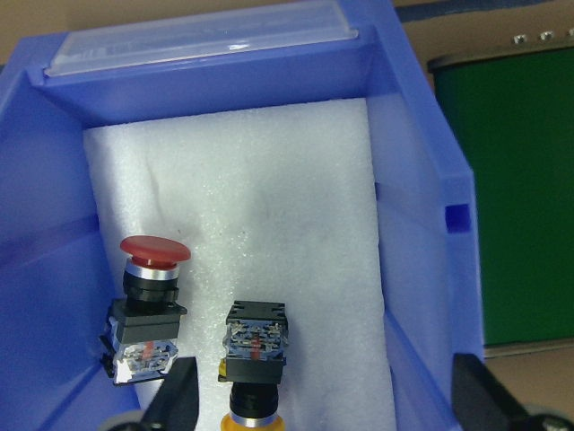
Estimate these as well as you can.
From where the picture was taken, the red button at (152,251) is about 22 cm away.
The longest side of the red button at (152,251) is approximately 4 cm.
